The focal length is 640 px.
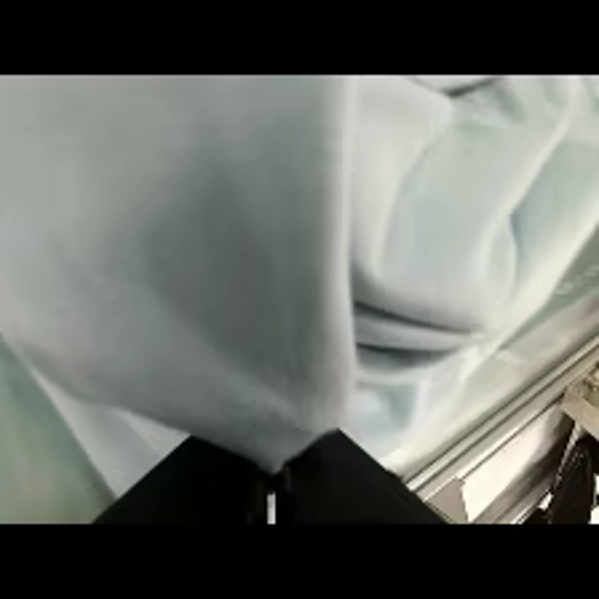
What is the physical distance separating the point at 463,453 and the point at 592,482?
217mm

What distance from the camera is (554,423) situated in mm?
511

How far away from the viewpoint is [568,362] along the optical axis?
46.7cm

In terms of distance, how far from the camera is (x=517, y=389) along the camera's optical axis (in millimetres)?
426

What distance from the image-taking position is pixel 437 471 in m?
0.39

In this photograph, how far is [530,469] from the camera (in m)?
0.52

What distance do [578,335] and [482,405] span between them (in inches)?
4.54

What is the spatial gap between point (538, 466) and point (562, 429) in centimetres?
3.7

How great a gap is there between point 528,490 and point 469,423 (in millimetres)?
188

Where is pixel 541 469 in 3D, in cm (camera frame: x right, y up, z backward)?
(22.0, -13.4, -53.9)

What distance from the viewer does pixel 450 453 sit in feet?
1.30

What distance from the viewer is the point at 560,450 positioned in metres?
0.56

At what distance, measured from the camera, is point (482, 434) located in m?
0.42

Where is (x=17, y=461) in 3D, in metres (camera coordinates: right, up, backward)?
(-0.072, -0.042, -0.177)

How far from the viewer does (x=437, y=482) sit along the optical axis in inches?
15.50

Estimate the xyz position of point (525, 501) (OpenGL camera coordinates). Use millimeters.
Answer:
(209, -163, -546)
